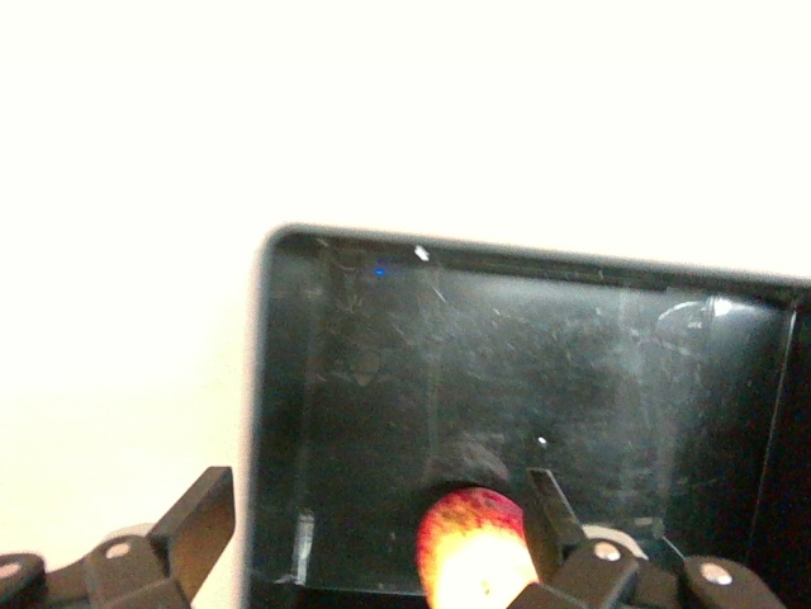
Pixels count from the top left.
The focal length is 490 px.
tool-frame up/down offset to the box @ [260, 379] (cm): 2.8 up
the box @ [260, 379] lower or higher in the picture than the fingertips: higher
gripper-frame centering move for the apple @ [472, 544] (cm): 4.2 to the right and 6.5 down
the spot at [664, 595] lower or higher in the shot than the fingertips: lower
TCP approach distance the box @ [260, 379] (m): 0.050
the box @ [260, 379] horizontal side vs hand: left
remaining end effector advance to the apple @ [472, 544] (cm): 8.1
